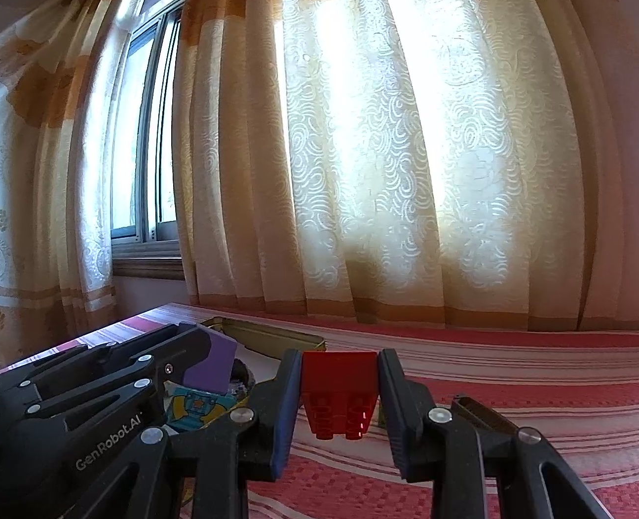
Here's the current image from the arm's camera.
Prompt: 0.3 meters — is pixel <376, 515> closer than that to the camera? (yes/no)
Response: Yes.

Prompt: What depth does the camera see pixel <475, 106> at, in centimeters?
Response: 38.4 centimeters, roughly.

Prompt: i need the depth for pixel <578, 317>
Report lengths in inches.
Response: It's 14.8 inches away.

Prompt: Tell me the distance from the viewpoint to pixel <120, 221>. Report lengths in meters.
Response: I'd say 0.916 meters.

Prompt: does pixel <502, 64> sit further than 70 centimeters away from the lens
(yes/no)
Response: No.

